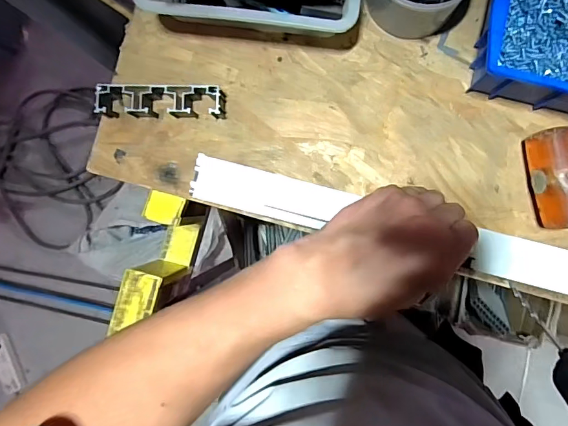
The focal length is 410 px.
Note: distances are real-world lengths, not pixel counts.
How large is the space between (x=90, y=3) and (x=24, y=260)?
1232 mm

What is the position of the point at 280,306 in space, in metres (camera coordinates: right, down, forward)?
(-0.001, 0.061, 0.278)

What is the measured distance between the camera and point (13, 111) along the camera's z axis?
1477 millimetres

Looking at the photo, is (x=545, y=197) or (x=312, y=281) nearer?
(x=312, y=281)

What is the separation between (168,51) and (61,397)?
37.2cm

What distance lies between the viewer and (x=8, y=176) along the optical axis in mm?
1535

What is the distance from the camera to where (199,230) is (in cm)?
61.9

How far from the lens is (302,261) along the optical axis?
284 mm

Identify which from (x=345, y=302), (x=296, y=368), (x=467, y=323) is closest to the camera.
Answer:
(x=345, y=302)

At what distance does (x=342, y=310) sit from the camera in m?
0.274

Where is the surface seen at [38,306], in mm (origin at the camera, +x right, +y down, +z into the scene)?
(-810, 308, 1536)

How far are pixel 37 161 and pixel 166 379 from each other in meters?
1.390

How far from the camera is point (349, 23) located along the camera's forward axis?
0.420m

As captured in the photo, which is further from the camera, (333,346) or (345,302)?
(333,346)

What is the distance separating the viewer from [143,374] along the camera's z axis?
0.276m

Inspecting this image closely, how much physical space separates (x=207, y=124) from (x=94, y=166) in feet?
0.444

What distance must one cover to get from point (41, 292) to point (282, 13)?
1.434m

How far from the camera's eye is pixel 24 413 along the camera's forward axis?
27.7cm

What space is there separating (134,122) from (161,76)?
0.210ft

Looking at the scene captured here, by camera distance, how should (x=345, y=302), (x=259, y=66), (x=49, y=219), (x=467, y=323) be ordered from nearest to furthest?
(x=345, y=302)
(x=259, y=66)
(x=467, y=323)
(x=49, y=219)

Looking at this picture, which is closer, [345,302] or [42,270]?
[345,302]

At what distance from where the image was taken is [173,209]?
1.668ft

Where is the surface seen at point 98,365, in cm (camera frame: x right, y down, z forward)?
(-11.6, 9.6, 29.1)
